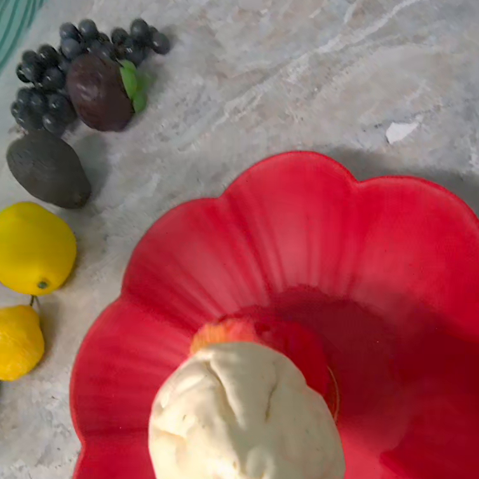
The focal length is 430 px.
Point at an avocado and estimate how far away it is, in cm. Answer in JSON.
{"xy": [44, 163], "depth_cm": 37.4}
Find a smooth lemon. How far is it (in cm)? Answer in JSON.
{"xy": [27, 240], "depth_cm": 34.7}
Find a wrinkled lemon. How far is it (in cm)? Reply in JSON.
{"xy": [6, 346], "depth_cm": 32.9}
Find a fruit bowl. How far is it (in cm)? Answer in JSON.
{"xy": [366, 258], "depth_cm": 24.3}
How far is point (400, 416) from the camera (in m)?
0.23
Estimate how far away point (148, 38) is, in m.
0.42
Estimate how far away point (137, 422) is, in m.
0.27
